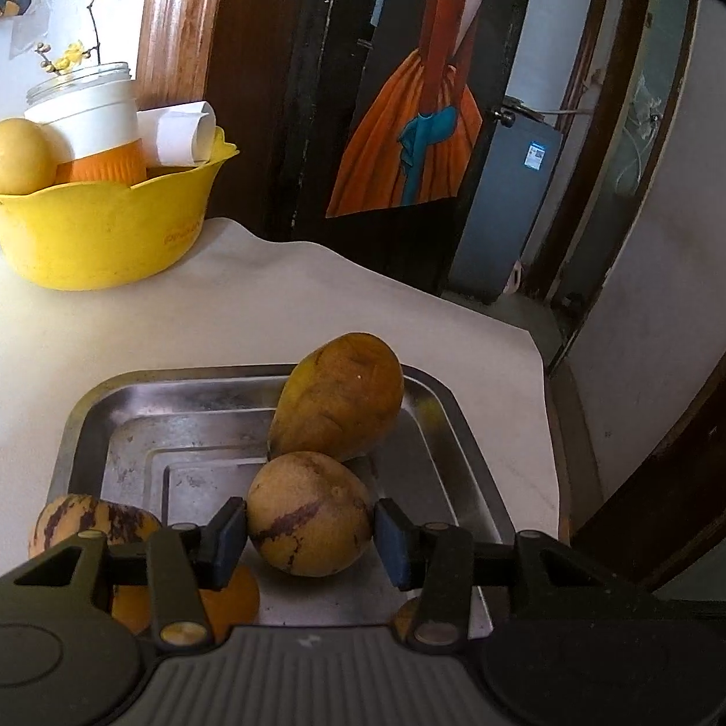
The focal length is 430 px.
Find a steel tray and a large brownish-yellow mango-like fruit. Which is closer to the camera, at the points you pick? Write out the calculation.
Steel tray: at (162, 442), depth ~ 20.8 cm
Large brownish-yellow mango-like fruit: at (343, 395), depth ~ 18.1 cm
Comparison: 18.1 < 20.8
Closer: large brownish-yellow mango-like fruit
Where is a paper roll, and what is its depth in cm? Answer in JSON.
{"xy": [178, 135], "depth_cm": 27.1}
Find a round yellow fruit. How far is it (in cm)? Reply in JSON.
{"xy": [13, 159], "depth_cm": 17.5}
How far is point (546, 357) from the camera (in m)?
1.58
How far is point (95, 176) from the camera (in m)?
0.23
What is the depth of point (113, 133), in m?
0.23
